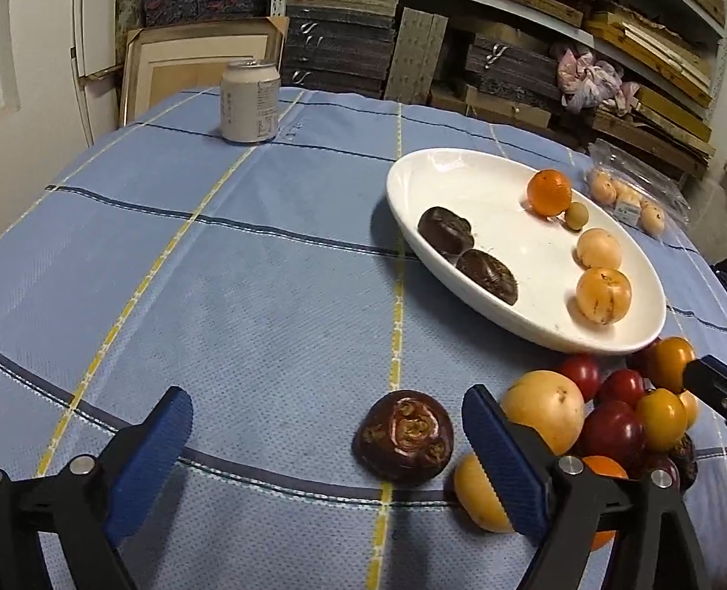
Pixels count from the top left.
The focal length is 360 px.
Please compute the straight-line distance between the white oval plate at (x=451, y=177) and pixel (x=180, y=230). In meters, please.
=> around 0.245 meters
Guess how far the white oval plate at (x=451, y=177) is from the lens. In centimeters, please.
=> around 33.0 centimeters
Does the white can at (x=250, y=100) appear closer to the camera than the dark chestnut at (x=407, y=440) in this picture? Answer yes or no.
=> no
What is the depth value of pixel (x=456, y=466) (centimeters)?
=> around 14.6 centimeters
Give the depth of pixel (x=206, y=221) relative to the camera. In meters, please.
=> around 0.249 meters
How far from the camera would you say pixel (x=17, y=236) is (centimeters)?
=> around 19.0 centimeters
